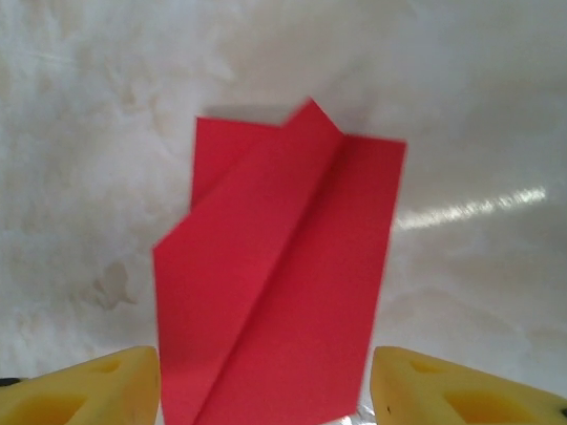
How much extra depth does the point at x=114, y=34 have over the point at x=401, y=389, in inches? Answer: approximately 5.6 inches
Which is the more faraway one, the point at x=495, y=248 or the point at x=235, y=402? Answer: the point at x=235, y=402
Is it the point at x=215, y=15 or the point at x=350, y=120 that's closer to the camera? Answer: the point at x=350, y=120
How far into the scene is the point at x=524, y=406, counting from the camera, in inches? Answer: approximately 2.6 inches
